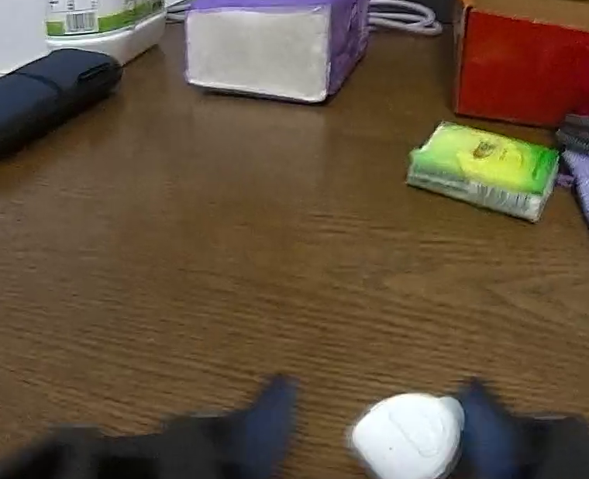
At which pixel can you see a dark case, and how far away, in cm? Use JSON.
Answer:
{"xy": [27, 105], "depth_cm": 32.5}

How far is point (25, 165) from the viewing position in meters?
0.312

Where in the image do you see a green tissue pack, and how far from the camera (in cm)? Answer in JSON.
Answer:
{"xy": [484, 170], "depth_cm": 25.5}

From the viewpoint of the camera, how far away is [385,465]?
0.144m

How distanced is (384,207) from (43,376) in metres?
0.166

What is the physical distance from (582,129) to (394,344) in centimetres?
17.8

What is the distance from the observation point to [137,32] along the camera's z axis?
449mm

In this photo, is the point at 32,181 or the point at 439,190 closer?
the point at 439,190

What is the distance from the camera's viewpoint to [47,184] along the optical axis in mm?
294

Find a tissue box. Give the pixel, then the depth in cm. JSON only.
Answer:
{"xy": [279, 39], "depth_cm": 35.1}

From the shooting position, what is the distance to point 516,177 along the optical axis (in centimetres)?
24.9

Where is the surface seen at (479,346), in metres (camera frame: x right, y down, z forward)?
(0.064, 0.038, 0.192)

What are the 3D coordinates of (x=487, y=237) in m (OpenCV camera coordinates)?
(0.085, -0.001, 0.246)

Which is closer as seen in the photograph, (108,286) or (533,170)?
(108,286)

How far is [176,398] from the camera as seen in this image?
0.177 meters

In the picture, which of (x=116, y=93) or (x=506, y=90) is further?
(x=116, y=93)

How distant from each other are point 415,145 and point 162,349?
193mm

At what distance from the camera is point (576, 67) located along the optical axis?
31.7 cm

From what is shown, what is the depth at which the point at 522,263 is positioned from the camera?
23.0 cm

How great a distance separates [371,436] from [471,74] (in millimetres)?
263
